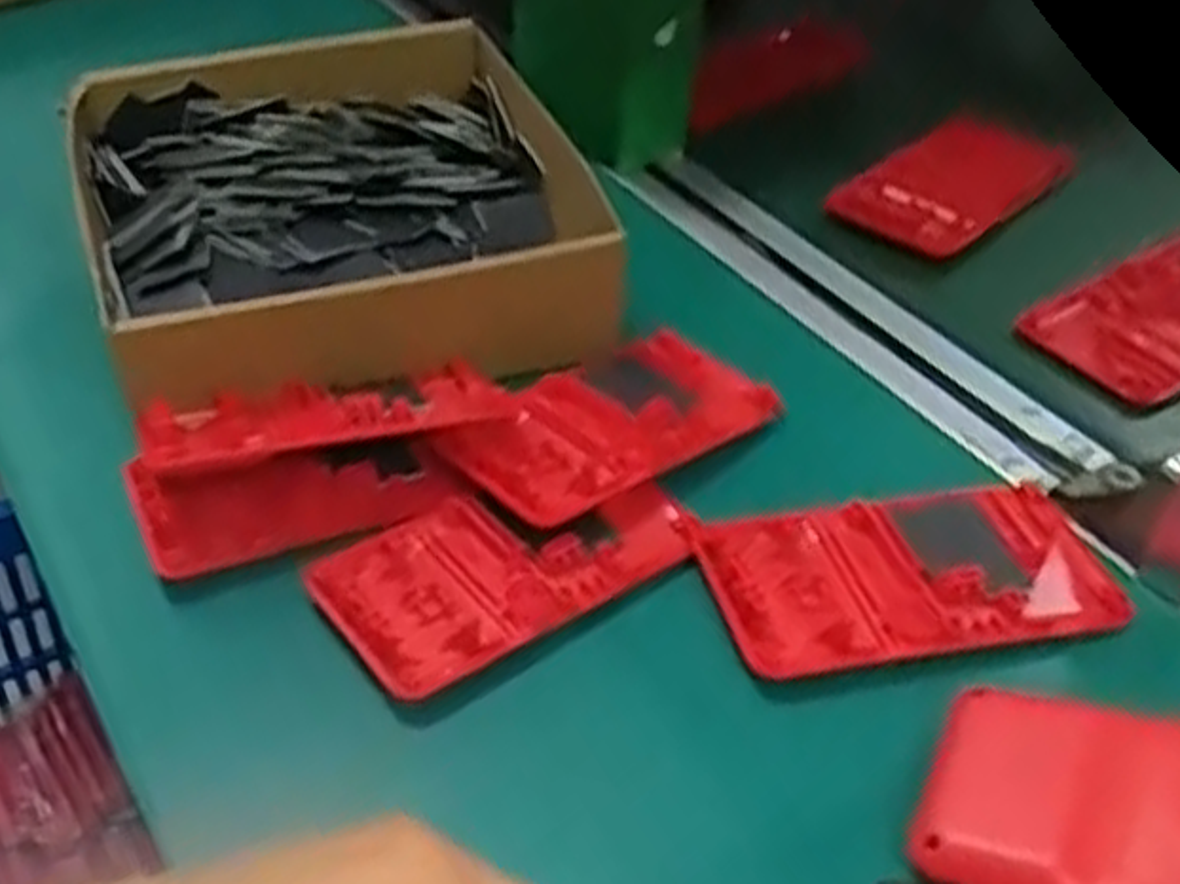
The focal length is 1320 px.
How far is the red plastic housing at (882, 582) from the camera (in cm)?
40.7
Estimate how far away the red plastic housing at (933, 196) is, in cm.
60.6
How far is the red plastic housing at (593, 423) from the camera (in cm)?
45.0
